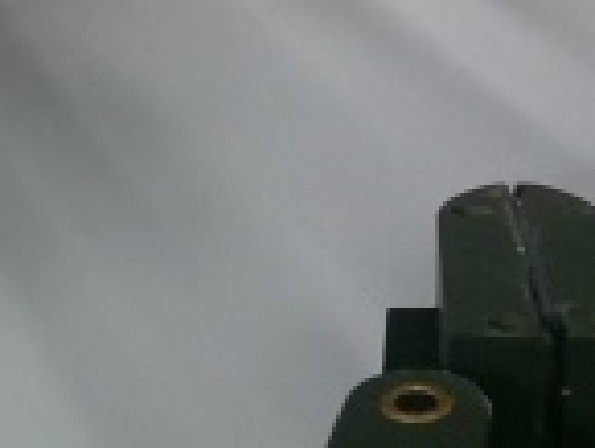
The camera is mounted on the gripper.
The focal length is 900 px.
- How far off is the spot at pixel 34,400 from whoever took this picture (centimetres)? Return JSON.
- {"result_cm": 20.3}
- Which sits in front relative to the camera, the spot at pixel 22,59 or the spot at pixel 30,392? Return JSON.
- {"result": "spot at pixel 30,392"}
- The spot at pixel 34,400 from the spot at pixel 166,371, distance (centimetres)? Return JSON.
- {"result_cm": 3.0}
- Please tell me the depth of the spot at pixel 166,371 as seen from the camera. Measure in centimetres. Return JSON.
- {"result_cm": 19.6}
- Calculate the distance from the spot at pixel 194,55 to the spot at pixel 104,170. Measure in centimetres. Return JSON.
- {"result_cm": 4.0}
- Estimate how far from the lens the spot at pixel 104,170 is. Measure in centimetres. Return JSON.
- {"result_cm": 23.5}
